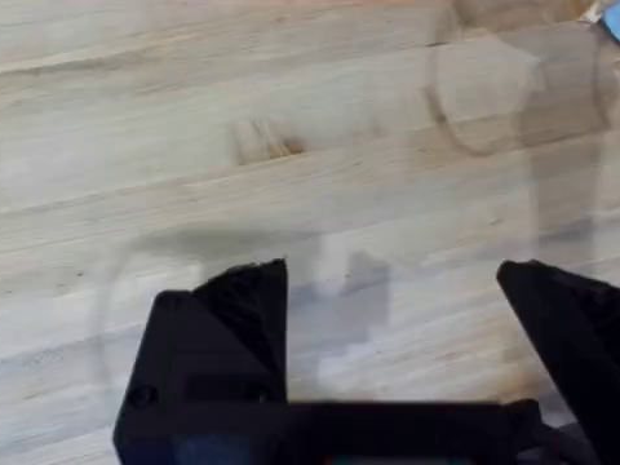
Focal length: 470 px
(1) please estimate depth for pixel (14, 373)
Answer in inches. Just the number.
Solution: 17.4
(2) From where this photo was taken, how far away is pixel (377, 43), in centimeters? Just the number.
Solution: 52.7
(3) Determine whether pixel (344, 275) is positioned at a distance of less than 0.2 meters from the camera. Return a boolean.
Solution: False
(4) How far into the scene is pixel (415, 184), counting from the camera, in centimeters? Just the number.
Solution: 52.5
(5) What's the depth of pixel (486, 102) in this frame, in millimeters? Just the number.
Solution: 546
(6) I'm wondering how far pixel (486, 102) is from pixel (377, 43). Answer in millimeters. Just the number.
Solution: 141
